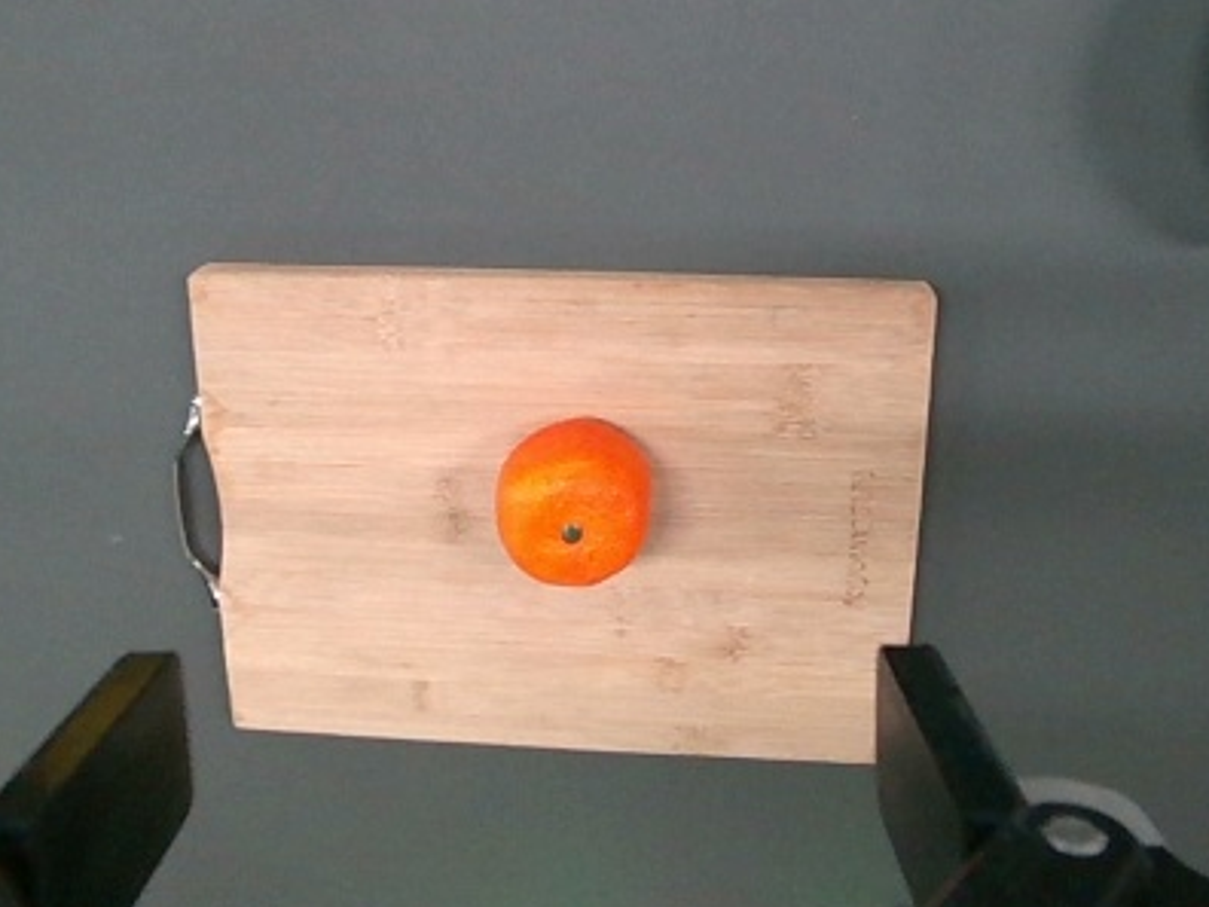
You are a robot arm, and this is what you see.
the wooden cutting board at pixel (x=367, y=395) how wide
Answer in a sentence.
For the wooden cutting board at pixel (x=367, y=395), the width is 32.4 cm.
What's the z-distance of the wooden cutting board at pixel (x=367, y=395) from the camera? Answer in a sentence.
The distance from the camera to the wooden cutting board at pixel (x=367, y=395) is 53.8 cm.
